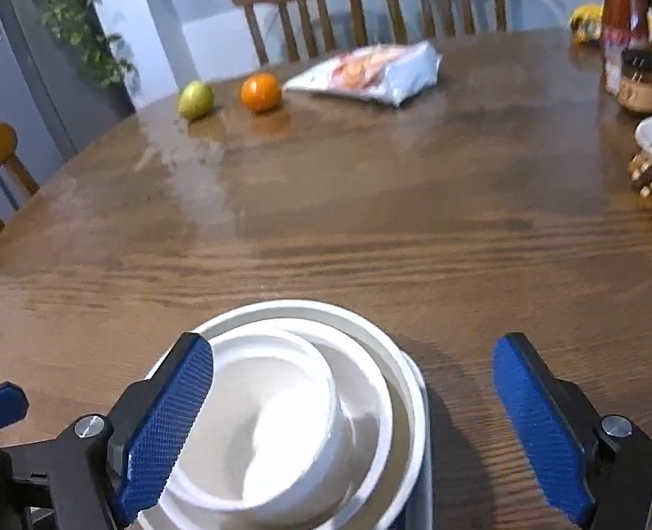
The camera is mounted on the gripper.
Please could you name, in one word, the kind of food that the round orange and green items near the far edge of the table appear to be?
Fruit
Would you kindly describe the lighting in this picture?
The scene is brightly lit, with light reflecting off the tabletop.
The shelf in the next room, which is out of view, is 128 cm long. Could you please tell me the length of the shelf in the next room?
It is 128 cm.
Please identify which of the surface at (617,460) and the round wooden table at (359,219) is nearest the camera.
surface at (617,460)
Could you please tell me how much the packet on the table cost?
I can't tell from the photo.
